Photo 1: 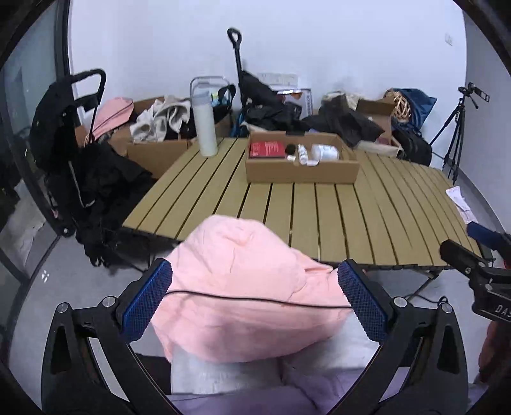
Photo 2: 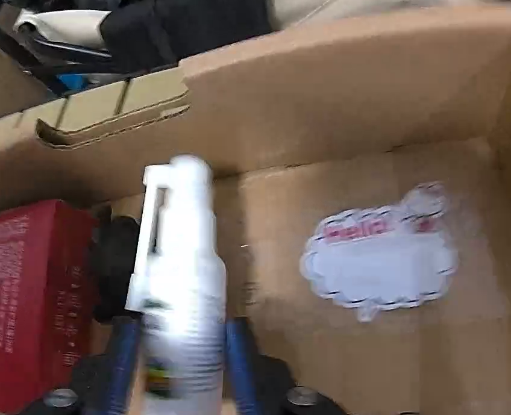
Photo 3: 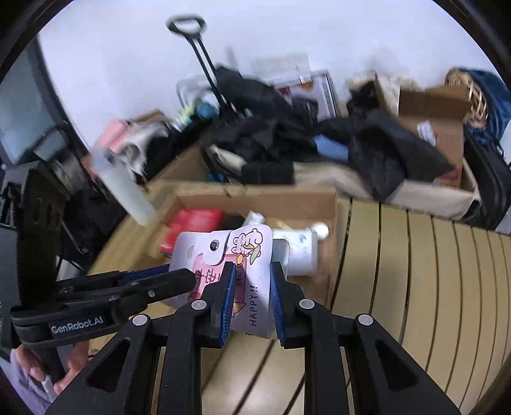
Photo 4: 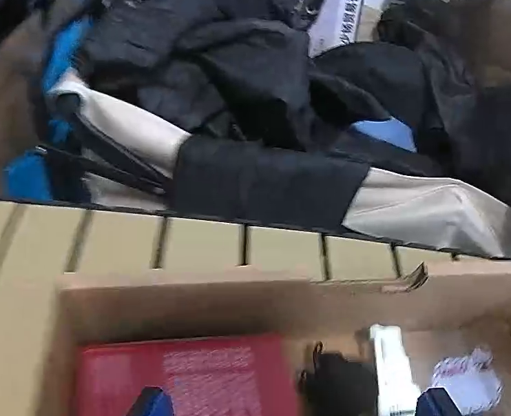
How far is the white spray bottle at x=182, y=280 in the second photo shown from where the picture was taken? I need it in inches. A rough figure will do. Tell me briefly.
Approximately 5 inches.

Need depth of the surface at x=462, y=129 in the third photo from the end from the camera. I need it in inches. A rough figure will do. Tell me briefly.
5 inches from the camera.

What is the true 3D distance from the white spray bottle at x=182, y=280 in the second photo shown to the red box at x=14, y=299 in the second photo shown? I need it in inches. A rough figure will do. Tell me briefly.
About 3 inches.

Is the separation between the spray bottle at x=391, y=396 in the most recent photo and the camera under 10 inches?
Yes

